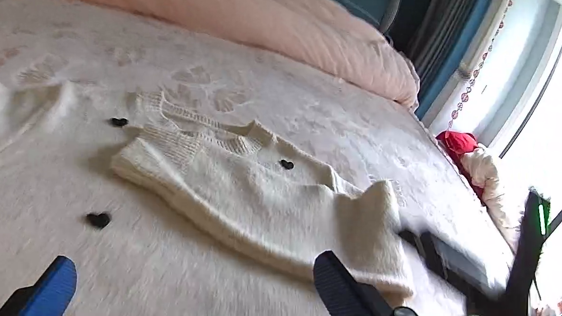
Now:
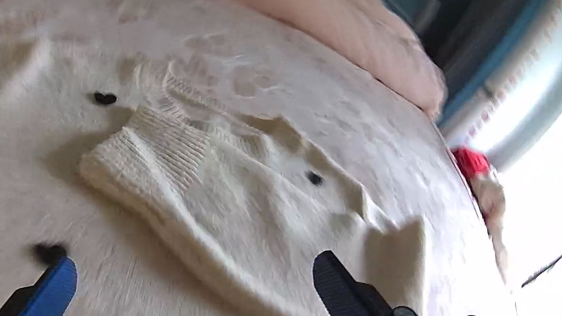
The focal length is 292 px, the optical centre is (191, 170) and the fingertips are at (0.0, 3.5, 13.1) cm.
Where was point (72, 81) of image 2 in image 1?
[93, 111]
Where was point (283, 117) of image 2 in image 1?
[256, 123]
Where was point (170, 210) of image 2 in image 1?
[177, 186]
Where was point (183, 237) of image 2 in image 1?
[188, 201]
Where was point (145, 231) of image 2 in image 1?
[161, 201]
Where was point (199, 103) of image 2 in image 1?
[189, 119]
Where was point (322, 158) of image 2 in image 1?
[292, 150]
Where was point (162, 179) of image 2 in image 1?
[168, 167]
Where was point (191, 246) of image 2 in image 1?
[193, 207]
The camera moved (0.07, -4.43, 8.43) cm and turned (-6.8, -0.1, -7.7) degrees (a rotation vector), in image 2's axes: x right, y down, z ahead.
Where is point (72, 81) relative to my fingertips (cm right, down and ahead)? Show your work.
Match in image 1: (93, 111)
Lens distortion: too large to triangulate
Estimated depth ≈ 22.8 cm
Right of the camera ≈ -10.2 cm
Down from the camera ≈ -7.7 cm
Offset = (right, down, depth) − fingertips = (-10.2, -7.7, 22.8) − (0.0, 3.5, 13.1) = (-10.2, -11.2, 9.7) cm
Would closing now pinch that exact spot? no
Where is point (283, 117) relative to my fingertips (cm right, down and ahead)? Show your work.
Match in image 1: (256, 123)
Lens distortion: small
Corrected for the turn = (256, 123) rotated by (6.8, 0.1, 7.7) degrees = (266, 96)
Parallax in y = 96 − 117 = -21 px
Pixels from centre = 96 − 170 = -74 px
Depth = (focal length × move down − pixels from centre × move ahead) ÷ parallax = (292 × (-4.43) − (-74) × 8.43) ÷ (-21) = (-1293.56 − (-623.82)) ÷ (-21) = -669.74 ÷ (-21) = 31.9 cm
Right of the camera ≈ 10.5 cm
Down from the camera ≈ -6.0 cm
Offset = (right, down, depth) − fingertips = (10.5, -6.0, 31.9) − (0.0, 3.5, 13.1) = (10.5, -9.5, 18.8) cm
Would closing now pinch that exact spot? no
